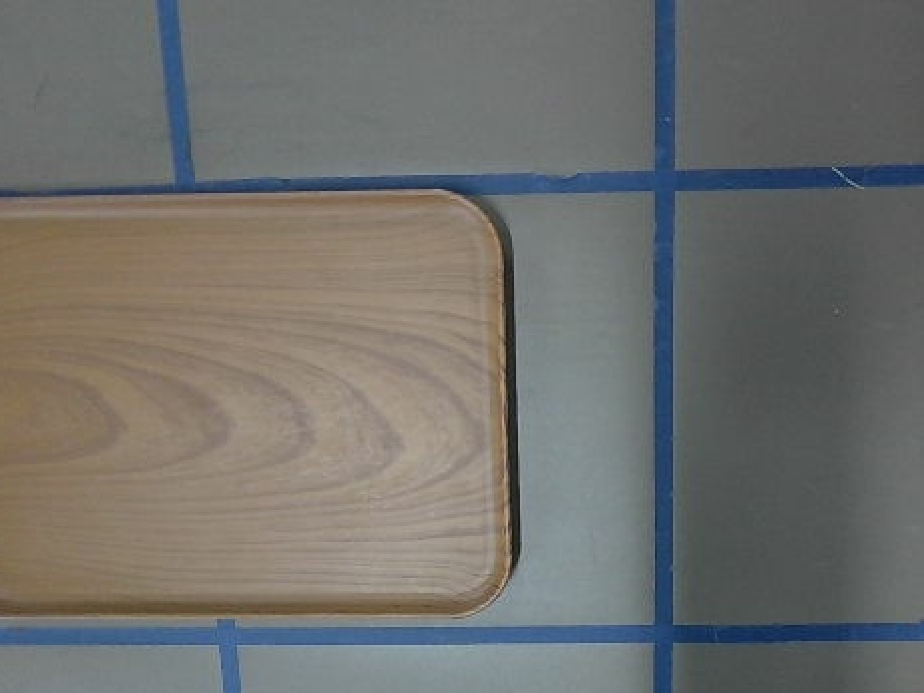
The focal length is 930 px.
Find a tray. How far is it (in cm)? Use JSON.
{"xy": [226, 405], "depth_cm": 48.7}
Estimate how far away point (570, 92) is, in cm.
45.4
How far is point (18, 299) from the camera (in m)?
0.479
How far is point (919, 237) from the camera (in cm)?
46.3
